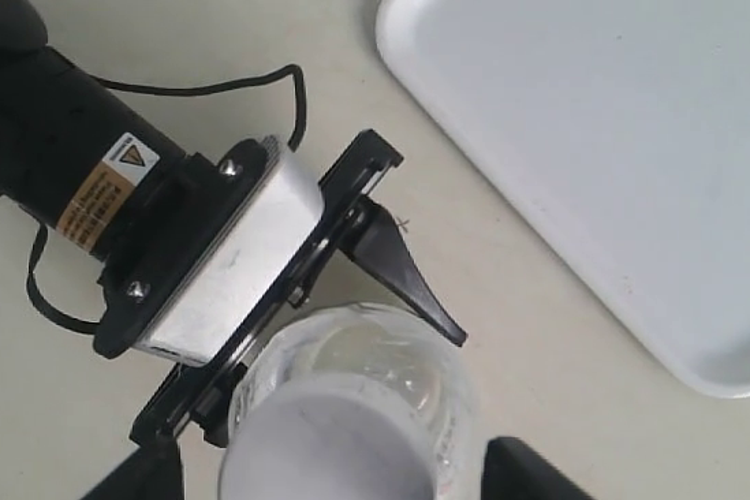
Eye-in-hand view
Distance from the fingertips to the white bottle cap: 0.5 cm.
Distance from the fingertips to the white tray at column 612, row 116: 27.9 cm.
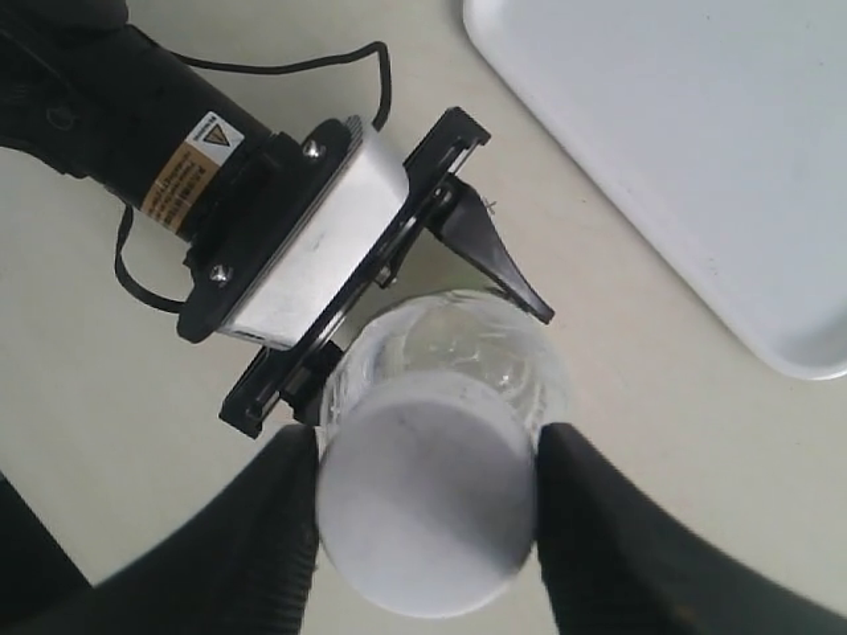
Distance from the fingertips to the white bottle cap: 1.3 cm.
Distance from the fingertips to the white tray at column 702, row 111: 26.9 cm.
